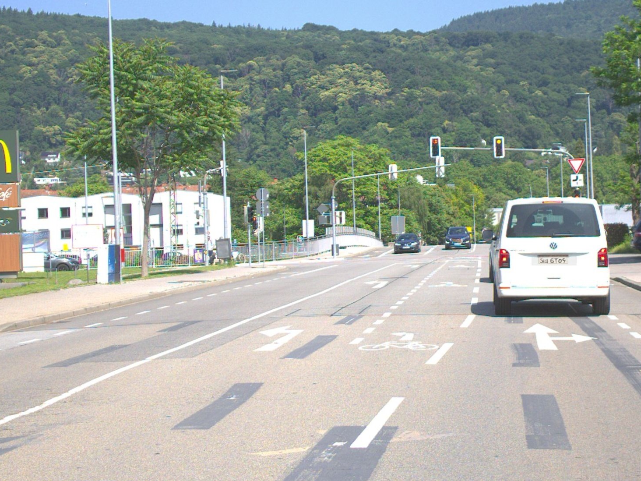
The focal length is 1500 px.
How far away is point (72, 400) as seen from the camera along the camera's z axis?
1391cm

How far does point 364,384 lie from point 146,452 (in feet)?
13.6

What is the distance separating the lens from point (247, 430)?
1106 cm

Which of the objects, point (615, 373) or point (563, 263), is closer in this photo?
point (615, 373)

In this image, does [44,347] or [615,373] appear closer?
[615,373]

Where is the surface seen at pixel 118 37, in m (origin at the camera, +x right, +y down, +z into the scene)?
(-7.33, -7.34, 54.62)

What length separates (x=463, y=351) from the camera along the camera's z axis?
17.5 m

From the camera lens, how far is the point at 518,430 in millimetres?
10789

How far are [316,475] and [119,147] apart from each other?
46.7 metres

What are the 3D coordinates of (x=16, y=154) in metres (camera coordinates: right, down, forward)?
(-8.99, -2.52, 44.50)

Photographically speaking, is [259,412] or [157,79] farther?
[157,79]

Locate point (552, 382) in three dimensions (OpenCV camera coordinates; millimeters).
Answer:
(2186, 1325, 14113)

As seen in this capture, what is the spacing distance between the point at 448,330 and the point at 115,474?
11742 mm

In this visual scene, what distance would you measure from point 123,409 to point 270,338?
7340 mm

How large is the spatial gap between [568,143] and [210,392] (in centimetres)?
6155

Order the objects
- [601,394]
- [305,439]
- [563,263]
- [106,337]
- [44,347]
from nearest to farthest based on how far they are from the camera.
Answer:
1. [305,439]
2. [601,394]
3. [44,347]
4. [106,337]
5. [563,263]

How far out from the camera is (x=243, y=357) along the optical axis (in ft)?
56.2

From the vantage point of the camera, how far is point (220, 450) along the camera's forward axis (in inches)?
398

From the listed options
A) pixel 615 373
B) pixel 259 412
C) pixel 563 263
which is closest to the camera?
pixel 259 412

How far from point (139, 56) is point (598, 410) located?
43337mm

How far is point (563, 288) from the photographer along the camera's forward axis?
78.3ft

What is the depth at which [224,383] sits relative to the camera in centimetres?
1447

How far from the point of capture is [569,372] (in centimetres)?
1512
